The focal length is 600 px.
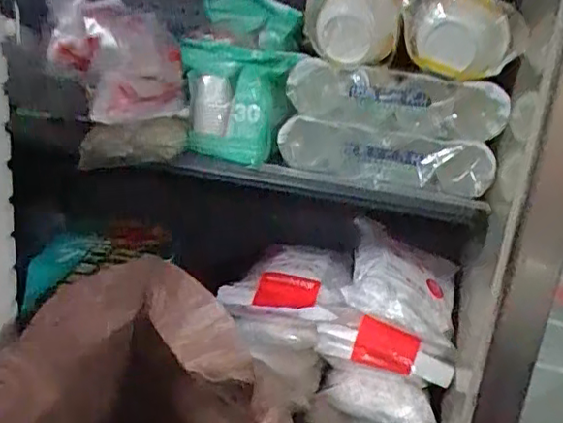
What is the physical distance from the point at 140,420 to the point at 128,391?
5.2 cm

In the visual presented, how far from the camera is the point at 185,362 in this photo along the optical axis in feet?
2.261

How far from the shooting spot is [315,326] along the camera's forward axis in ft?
2.844

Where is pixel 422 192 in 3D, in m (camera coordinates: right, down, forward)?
(0.184, -0.025, 0.773)

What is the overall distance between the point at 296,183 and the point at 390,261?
0.679 ft

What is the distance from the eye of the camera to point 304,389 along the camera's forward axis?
3.110 ft

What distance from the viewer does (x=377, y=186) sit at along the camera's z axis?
798 mm

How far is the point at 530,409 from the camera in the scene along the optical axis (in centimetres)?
104.6

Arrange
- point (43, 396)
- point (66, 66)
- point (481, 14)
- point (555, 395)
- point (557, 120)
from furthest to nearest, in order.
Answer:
point (555, 395) → point (66, 66) → point (481, 14) → point (43, 396) → point (557, 120)

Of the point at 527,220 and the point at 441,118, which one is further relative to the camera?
the point at 441,118

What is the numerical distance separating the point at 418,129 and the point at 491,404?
1.114 ft

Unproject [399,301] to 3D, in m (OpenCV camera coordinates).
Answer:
(0.166, 0.126, 0.836)

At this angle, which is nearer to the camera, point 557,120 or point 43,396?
point 557,120

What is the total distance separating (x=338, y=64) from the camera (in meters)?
0.778

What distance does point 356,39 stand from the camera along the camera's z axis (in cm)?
79.4

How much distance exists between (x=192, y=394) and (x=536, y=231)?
496 mm

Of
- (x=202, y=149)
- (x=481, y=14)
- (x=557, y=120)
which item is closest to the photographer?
(x=557, y=120)

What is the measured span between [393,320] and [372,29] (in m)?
0.399

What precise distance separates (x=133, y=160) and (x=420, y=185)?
1.239 ft

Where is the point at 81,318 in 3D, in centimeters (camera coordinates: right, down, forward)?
(-24.4, 13.1, 72.9)

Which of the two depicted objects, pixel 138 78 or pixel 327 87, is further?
pixel 138 78

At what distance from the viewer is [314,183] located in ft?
2.647

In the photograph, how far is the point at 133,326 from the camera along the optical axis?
74.4cm
